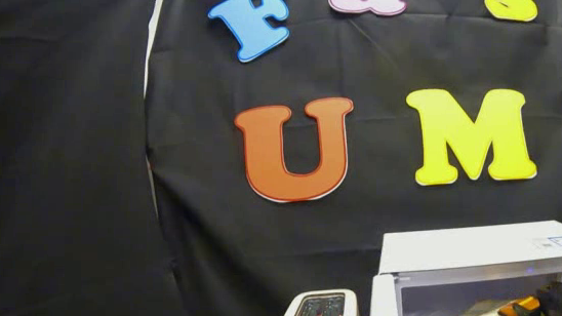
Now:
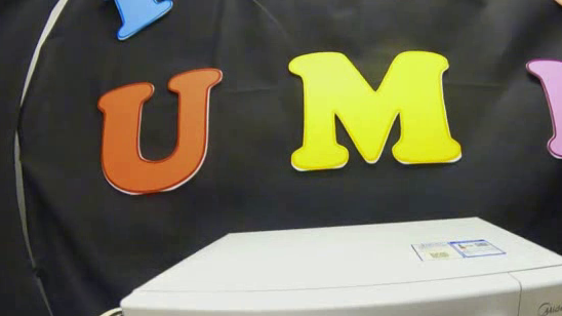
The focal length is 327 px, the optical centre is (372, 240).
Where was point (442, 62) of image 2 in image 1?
[520, 98]
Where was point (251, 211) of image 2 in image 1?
[383, 217]
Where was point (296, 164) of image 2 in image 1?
[420, 180]
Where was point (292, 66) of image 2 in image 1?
[409, 100]
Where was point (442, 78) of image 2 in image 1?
[521, 112]
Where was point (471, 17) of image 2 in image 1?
[538, 56]
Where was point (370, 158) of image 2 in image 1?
[473, 175]
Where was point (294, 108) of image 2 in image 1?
[415, 135]
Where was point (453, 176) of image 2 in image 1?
[531, 189]
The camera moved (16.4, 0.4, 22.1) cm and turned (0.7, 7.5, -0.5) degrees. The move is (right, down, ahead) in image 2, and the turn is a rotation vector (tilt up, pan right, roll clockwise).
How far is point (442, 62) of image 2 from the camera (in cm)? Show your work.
Same point in image 1: (520, 98)
Lens distortion: too large to triangulate
Estimated depth ≈ 62.8 cm
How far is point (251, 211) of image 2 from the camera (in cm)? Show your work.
Same point in image 1: (383, 217)
Lens distortion: too large to triangulate
Estimated depth ≈ 60.9 cm
